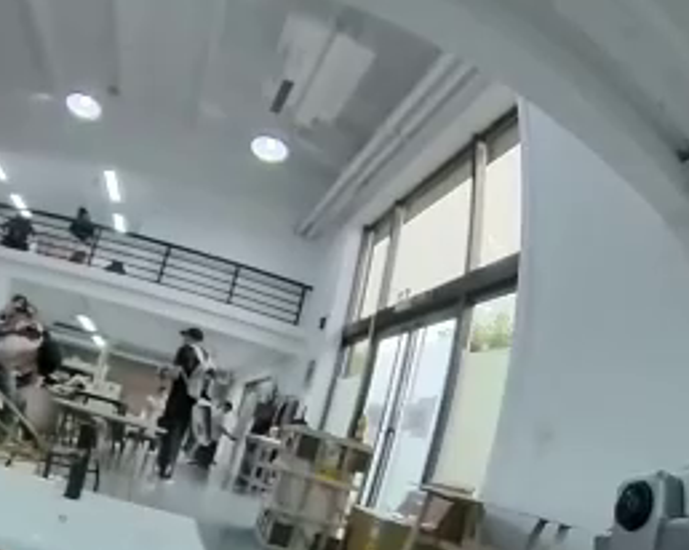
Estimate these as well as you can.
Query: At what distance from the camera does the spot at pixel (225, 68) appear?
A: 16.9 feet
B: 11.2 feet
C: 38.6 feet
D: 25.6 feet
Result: A
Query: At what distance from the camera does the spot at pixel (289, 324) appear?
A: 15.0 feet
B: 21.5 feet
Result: B
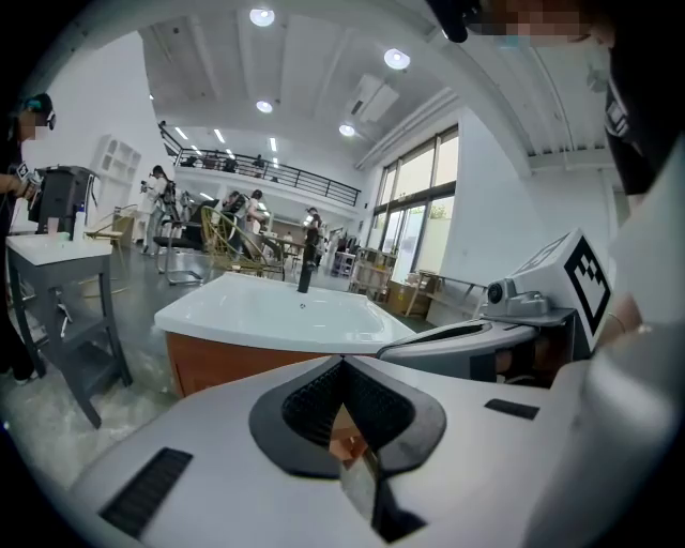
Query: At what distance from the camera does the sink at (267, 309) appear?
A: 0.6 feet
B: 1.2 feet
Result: B
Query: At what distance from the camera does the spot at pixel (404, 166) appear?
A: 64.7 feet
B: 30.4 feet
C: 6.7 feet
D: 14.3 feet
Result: D
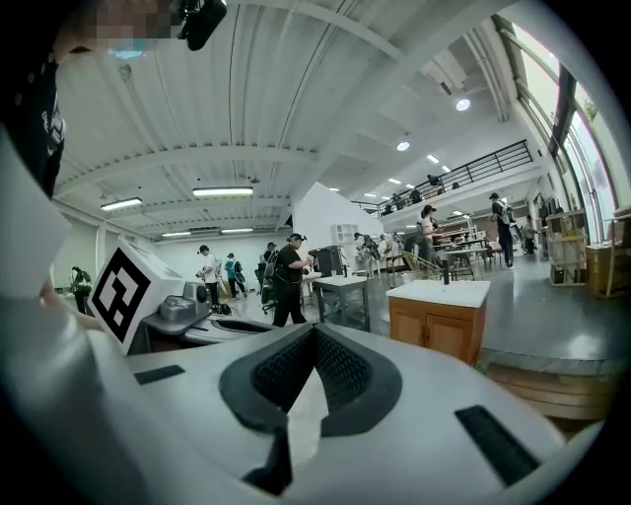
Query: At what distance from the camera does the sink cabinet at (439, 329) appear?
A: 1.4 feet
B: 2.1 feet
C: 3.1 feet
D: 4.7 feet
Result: B
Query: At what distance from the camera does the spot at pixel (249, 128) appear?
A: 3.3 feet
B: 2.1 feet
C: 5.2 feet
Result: C
